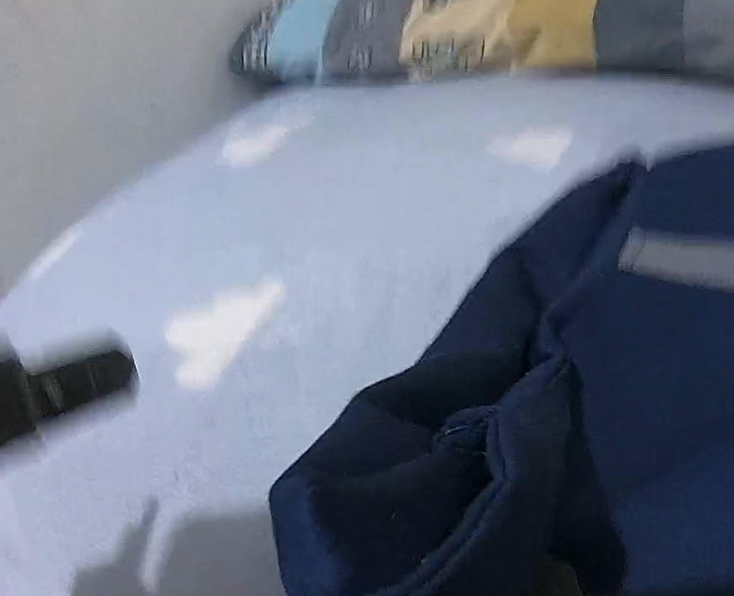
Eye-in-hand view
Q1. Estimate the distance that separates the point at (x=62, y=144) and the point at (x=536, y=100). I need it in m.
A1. 0.634 meters

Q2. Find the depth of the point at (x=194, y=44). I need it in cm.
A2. 78.8 centimeters

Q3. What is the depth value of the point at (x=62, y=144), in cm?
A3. 63.5 centimeters

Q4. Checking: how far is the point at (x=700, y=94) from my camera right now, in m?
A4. 0.477 meters

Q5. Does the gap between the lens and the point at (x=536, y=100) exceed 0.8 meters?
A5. No

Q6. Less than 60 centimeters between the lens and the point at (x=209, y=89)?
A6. No

